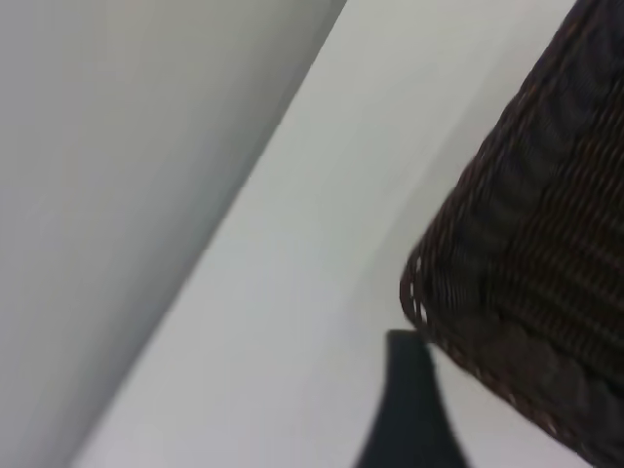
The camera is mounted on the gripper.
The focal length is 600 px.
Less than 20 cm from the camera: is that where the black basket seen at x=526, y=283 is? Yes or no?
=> No
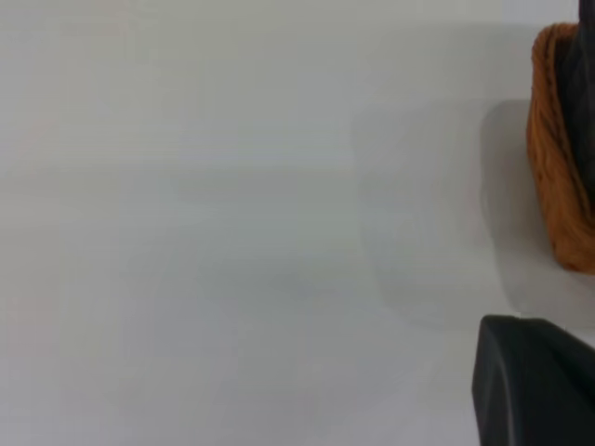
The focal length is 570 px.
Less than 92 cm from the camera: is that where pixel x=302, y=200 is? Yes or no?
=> Yes
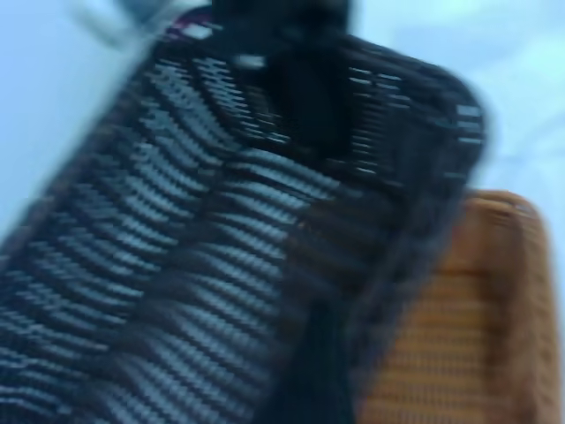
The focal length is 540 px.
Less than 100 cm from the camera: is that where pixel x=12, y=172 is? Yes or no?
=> Yes
